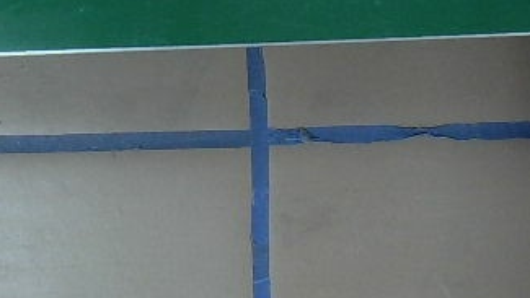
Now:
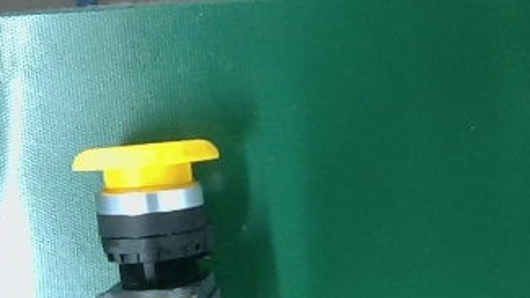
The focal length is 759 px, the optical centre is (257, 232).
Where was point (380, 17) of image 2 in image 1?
out of view
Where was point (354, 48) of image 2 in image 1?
out of view
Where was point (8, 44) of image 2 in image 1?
out of view
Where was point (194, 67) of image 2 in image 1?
out of view
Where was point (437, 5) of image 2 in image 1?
out of view
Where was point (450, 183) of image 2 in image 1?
out of view
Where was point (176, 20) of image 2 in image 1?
out of view
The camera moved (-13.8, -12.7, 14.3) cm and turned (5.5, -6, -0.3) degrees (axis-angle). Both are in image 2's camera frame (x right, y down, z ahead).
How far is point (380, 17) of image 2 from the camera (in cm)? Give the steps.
Match in image 1: out of view, so can't triangulate
Estimated depth ≈ 21.4 cm
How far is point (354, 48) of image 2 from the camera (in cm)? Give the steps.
Match in image 1: out of view, so can't triangulate
Estimated depth ≈ 21.6 cm
